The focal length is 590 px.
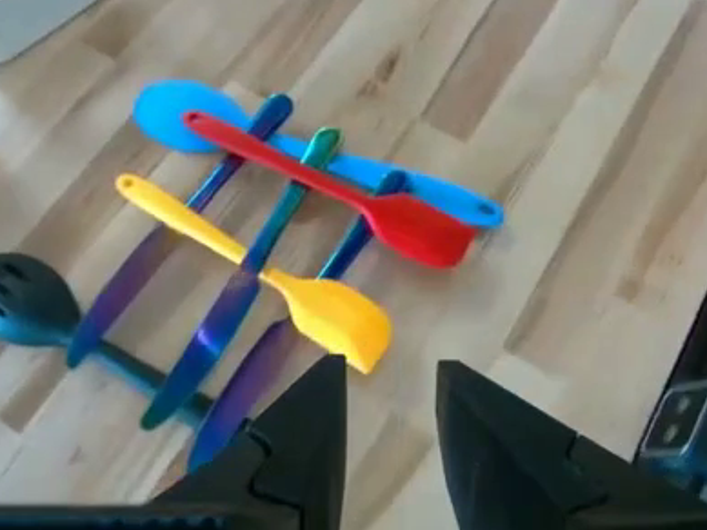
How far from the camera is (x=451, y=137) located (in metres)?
0.427

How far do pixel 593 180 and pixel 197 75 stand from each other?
29.8 cm

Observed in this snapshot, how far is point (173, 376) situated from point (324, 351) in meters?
0.094

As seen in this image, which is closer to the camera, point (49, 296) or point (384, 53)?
point (49, 296)

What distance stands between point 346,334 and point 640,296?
0.639ft

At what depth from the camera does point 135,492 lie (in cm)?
33.2

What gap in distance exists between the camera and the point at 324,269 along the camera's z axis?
1.219 ft

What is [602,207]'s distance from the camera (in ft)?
1.339

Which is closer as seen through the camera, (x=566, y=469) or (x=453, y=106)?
(x=566, y=469)

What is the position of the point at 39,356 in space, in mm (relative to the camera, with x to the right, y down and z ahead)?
(-199, 58, 362)

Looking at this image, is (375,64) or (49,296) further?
(375,64)

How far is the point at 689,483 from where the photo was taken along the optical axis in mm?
301

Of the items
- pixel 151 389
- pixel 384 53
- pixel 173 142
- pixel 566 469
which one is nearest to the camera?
pixel 566 469

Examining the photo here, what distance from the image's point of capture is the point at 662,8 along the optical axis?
18.73 inches

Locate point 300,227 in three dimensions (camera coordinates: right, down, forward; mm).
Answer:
(-36, -25, 398)

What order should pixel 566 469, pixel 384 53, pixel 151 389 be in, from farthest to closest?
pixel 384 53
pixel 151 389
pixel 566 469

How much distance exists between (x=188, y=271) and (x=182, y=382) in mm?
89

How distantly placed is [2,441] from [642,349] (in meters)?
0.396

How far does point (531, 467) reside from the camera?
65mm

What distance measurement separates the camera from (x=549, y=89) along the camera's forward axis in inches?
17.50

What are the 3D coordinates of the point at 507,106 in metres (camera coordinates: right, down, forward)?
(0.113, -0.116, 0.438)

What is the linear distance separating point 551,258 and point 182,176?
0.258m

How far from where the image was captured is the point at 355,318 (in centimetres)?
34.6
